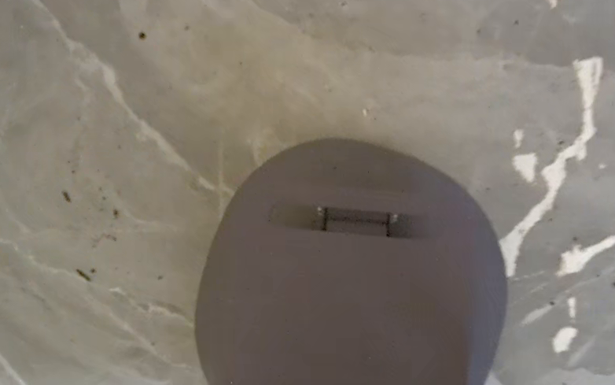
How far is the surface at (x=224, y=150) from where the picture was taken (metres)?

~0.150 m.

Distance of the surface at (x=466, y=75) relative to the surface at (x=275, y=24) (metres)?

~0.053 m.

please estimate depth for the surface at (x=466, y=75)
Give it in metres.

~0.146 m.

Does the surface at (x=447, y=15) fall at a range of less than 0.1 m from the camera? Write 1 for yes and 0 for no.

0

